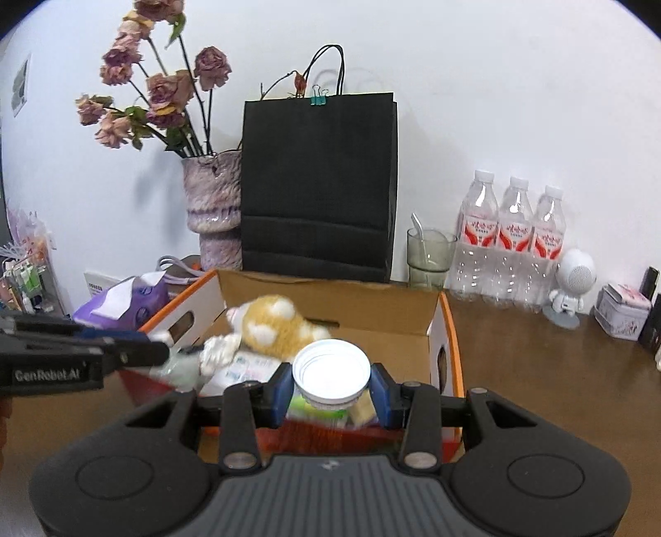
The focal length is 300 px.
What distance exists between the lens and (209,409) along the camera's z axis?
0.282ft

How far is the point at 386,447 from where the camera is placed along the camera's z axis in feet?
0.660

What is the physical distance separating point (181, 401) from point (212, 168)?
1.649ft

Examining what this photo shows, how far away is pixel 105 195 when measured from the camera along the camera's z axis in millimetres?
773

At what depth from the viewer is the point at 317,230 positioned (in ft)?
1.550

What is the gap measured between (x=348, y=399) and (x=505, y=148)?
49.9cm

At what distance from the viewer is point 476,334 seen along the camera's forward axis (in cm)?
42.0

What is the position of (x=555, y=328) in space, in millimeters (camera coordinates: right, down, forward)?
(387, 51, 426)

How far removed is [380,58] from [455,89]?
0.139m

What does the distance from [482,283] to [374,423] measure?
0.370 m

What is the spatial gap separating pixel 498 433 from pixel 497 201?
50.0 cm

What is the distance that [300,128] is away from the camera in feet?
1.369

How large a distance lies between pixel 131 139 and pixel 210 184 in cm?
18.7

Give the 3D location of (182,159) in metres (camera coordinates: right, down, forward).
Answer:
(-0.273, -0.257, 0.479)

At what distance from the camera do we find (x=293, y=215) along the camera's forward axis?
47.7 cm

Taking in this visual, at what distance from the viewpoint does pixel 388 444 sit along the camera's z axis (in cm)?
19.9

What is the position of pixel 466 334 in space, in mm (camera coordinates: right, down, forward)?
(200, 53, 421)

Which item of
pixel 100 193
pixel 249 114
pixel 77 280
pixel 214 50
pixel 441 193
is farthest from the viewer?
pixel 77 280

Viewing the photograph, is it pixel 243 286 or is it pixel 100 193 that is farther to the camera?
pixel 100 193

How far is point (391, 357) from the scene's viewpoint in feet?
1.228

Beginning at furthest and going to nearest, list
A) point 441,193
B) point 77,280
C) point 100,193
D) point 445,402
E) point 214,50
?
point 77,280 → point 100,193 → point 441,193 → point 214,50 → point 445,402

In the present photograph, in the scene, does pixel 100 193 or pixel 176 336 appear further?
pixel 100 193
